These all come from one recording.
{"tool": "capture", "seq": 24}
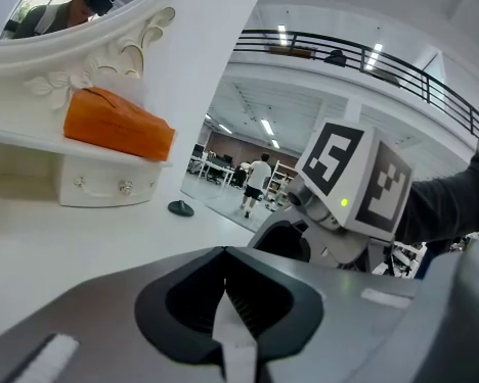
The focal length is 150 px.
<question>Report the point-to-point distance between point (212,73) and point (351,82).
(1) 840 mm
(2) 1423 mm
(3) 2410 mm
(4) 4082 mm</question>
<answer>(3)</answer>
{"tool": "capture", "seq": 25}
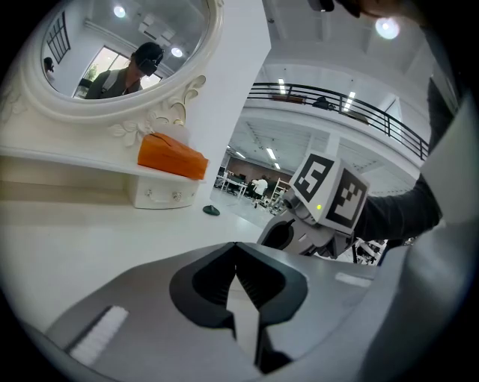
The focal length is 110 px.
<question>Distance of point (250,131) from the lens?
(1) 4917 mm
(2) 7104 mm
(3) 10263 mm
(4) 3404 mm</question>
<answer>(4)</answer>
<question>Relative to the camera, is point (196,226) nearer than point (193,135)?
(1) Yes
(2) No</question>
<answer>(1)</answer>
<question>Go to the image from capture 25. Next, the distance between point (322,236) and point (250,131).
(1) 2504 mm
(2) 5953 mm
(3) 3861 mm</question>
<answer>(3)</answer>
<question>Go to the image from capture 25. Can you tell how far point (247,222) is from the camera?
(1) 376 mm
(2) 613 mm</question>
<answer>(1)</answer>
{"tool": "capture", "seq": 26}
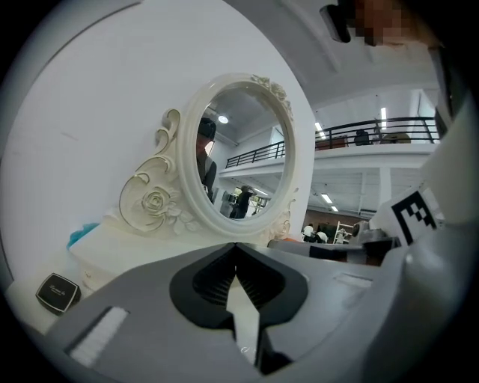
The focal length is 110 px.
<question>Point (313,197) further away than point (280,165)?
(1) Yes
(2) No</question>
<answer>(1)</answer>
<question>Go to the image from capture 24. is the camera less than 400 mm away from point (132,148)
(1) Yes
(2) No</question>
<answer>(1)</answer>
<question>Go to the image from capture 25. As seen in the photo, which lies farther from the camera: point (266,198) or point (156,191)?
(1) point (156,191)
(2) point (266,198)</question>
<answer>(2)</answer>
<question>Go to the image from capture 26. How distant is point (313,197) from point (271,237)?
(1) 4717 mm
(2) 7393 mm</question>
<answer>(1)</answer>
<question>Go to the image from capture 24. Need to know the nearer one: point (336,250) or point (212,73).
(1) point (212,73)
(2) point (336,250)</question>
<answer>(2)</answer>
